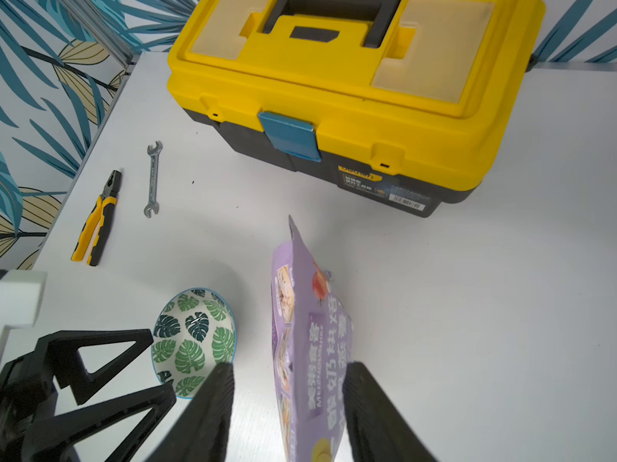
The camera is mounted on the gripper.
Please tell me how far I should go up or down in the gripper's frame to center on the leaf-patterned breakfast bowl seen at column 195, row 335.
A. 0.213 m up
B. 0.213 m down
B
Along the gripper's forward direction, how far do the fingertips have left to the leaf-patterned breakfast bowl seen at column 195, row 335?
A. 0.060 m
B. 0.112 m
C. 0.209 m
C
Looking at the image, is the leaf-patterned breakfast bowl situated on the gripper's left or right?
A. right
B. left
B
